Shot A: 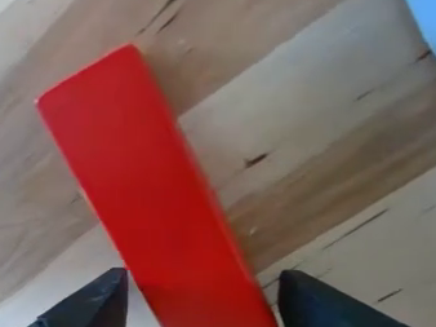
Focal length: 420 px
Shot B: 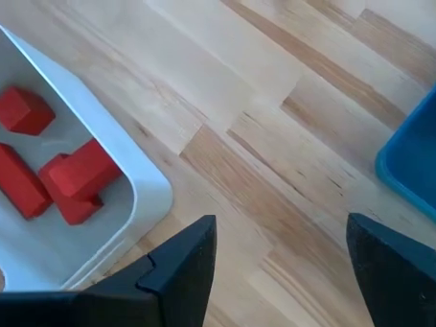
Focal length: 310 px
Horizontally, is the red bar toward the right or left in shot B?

left

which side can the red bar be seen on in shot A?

left

